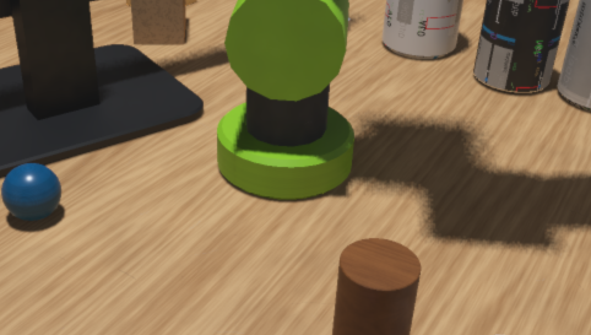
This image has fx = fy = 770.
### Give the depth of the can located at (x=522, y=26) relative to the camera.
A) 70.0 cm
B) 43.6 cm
A

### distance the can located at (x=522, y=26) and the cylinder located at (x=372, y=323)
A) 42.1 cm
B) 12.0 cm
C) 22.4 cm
A

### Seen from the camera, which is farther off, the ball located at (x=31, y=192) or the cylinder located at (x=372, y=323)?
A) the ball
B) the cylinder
A

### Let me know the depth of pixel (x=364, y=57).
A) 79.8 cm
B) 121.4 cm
A

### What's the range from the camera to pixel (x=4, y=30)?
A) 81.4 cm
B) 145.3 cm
A

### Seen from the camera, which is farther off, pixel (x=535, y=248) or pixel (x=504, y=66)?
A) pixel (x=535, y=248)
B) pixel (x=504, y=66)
B

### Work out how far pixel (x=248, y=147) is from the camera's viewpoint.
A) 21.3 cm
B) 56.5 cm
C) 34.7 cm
B

